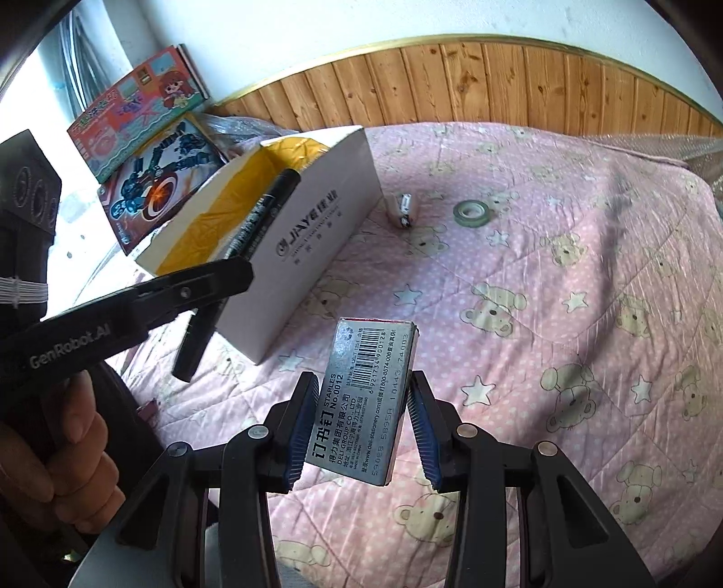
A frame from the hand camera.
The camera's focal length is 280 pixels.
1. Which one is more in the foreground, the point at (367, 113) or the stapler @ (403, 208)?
The stapler @ (403, 208).
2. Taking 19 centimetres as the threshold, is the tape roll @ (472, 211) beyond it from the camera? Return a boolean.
True
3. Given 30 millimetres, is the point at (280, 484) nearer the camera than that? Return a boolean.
False
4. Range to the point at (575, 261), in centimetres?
Approx. 26 centimetres.
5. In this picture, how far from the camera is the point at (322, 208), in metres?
Approx. 0.32 metres.
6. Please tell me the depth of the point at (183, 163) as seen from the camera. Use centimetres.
Approx. 67 centimetres.
